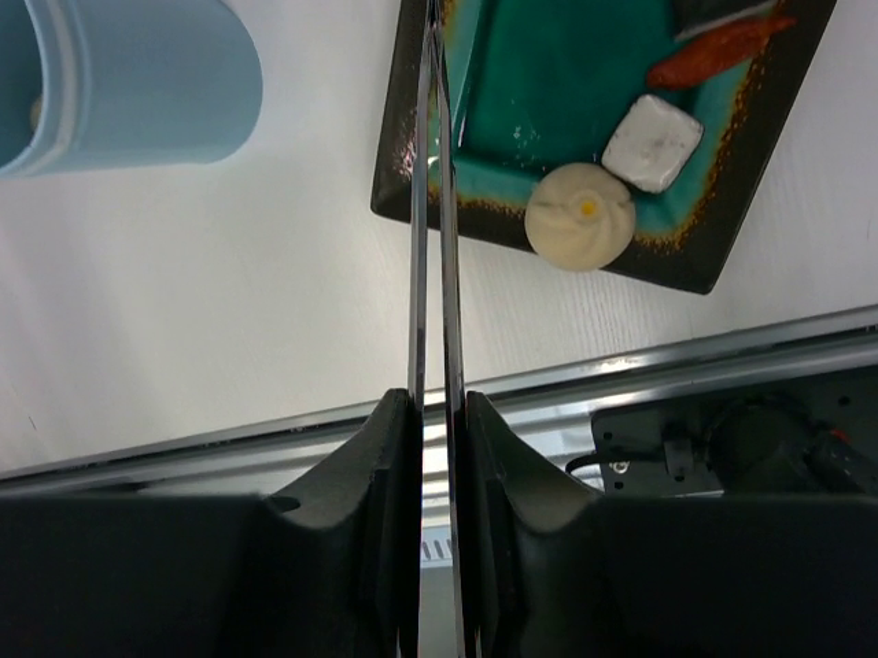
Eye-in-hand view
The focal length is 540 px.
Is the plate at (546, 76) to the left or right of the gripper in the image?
right
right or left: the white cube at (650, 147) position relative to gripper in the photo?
right
